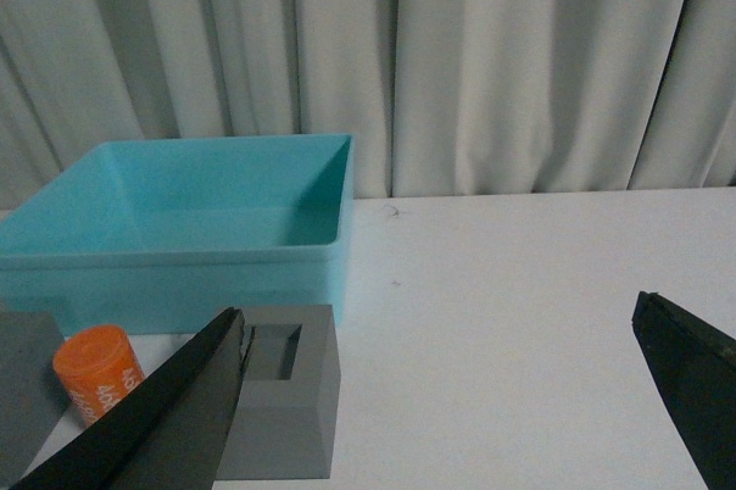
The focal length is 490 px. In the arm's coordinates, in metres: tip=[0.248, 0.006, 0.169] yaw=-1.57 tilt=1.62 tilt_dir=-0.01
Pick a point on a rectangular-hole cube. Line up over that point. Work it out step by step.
Rectangular-hole cube: at (283, 391)
Spot straight below the gripper: below the picture
Error right in the picture ≈ -0.073 m
Error up in the picture ≈ 0.131 m
Picture right, in the arm's axes = (cos(yaw), sin(yaw)) = (cos(-1.57), sin(-1.57)) = (0.001, -1.000)
Picture up, in the arm's axes = (-sin(yaw), cos(yaw)) = (1.000, 0.001)
Move = error right × picture right + error up × picture up = -0.073 × (0.001, -1.000) + 0.131 × (1.000, 0.001) = (0.131, 0.073) m
New position = tip + move = (0.248, 0.006) + (0.131, 0.073) = (0.379, 0.079) m
Length of the move = √(0.131² + 0.073²) = 0.150 m
Lined up before the move (within 0.02 m)? 0.150 ≥ 0.02, so no
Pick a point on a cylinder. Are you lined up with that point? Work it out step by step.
Cylinder: at (101, 374)
Spot straight below the gripper: below the picture
Error right in the picture ≈ -0.196 m
Error up in the picture ≈ 0.148 m
Picture right, in the arm's axes = (cos(yaw), sin(yaw)) = (cos(-1.57), sin(-1.57)) = (0.001, -1.000)
Picture up, in the arm's axes = (-sin(yaw), cos(yaw)) = (1.000, 0.001)
Move = error right × picture right + error up × picture up = -0.196 × (0.001, -1.000) + 0.148 × (1.000, 0.001) = (0.148, 0.196) m
New position = tip + move = (0.248, 0.006) + (0.148, 0.196) = (0.396, 0.202) m
Length of the move = √(0.148² + 0.196²) = 0.246 m
Lined up (within 0.02 m)? 0.246 ≥ 0.02, so no
